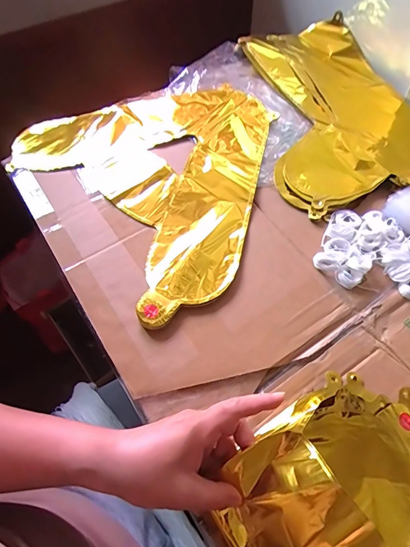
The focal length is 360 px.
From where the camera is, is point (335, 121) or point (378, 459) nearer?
point (378, 459)

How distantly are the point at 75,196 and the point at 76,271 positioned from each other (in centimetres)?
12.5

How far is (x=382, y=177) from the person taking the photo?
494 mm

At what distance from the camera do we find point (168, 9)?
93.9cm

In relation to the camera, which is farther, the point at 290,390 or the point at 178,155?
the point at 178,155

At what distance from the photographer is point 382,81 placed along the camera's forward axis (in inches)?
25.18

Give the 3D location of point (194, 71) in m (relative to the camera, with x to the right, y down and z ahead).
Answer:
(-0.018, -0.354, 0.647)

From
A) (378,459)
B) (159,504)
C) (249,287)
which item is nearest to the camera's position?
(159,504)

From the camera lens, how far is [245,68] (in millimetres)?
679

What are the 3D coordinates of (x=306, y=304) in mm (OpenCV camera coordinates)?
(114, 34, 408)

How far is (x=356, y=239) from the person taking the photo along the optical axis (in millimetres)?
444

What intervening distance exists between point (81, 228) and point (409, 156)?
457 mm

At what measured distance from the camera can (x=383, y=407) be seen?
337 mm

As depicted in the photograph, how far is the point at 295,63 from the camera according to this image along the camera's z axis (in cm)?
65.0

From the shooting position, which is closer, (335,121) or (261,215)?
(261,215)

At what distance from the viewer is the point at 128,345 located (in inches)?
15.30

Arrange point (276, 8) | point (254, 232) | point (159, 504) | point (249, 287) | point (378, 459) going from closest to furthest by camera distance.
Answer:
point (159, 504) → point (378, 459) → point (249, 287) → point (254, 232) → point (276, 8)

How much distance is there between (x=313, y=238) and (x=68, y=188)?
343 mm

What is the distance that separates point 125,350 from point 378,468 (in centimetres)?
26.1

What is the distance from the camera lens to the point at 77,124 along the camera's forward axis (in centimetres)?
58.3

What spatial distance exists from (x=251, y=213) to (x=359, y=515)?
0.334 metres

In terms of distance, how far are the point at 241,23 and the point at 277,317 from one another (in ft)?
3.362

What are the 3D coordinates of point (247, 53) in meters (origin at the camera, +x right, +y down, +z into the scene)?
(0.078, -0.405, 0.681)
